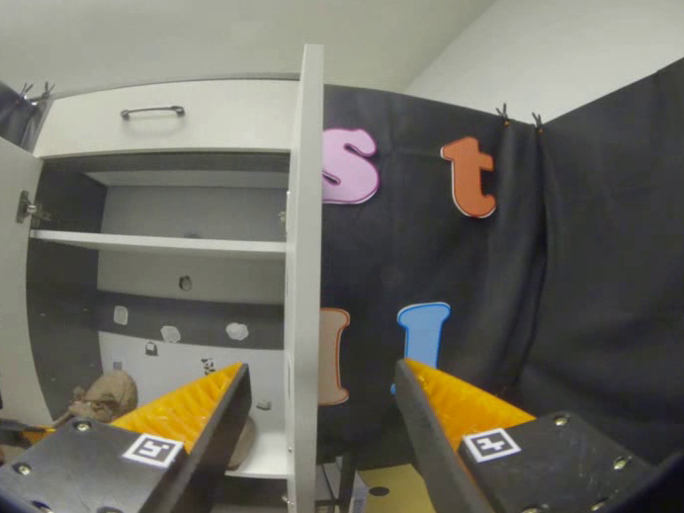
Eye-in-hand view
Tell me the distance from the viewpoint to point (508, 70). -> Looks like 118.6 centimeters.
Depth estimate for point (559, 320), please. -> Roughly 72.8 centimeters from the viewpoint.
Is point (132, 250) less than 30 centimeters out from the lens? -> nope
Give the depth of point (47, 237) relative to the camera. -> 36.9 centimeters or so.
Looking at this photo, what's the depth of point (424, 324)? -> It's about 75.9 centimeters away.
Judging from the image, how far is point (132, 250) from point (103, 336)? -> approx 31.2 centimeters
